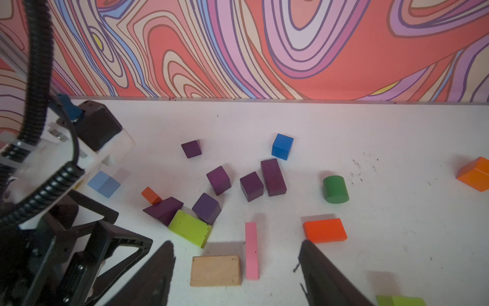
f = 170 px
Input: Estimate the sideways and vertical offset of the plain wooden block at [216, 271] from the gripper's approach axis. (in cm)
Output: left: 2.5 cm, down: 12.8 cm
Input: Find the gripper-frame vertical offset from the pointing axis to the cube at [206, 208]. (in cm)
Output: down: 9.7 cm
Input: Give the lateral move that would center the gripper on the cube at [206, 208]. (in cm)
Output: left: 4.6 cm
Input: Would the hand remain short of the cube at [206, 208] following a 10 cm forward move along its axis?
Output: yes
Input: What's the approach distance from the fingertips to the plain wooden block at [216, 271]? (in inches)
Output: 2.6 in
